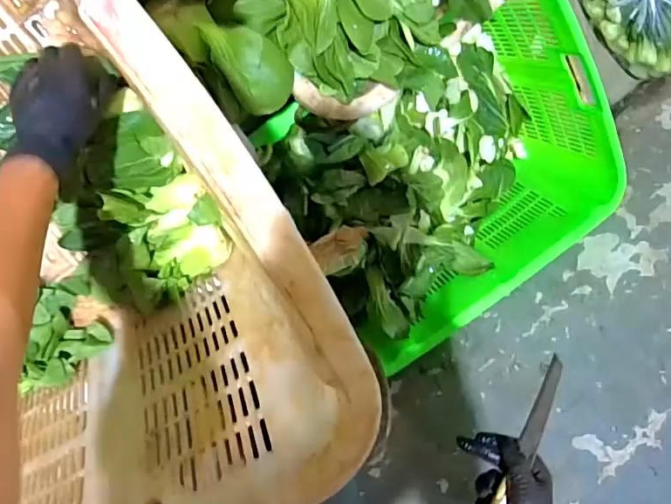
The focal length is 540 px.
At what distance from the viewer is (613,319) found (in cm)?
86.9

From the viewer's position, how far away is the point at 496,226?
110.3cm

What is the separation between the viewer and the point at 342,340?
0.954 feet

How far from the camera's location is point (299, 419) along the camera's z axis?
37.8 cm

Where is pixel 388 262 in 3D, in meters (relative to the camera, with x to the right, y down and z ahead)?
(0.092, 0.015, 0.925)

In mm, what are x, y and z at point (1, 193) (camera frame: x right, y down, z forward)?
(-221, -48, 314)

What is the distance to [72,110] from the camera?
410mm

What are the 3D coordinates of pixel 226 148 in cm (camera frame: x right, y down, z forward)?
(-4.6, -4.6, 23.4)

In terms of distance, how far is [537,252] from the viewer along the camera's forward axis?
3.441 feet

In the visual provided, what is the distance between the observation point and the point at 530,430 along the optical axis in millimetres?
471

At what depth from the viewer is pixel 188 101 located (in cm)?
22.1

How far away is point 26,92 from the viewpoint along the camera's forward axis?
0.391 m
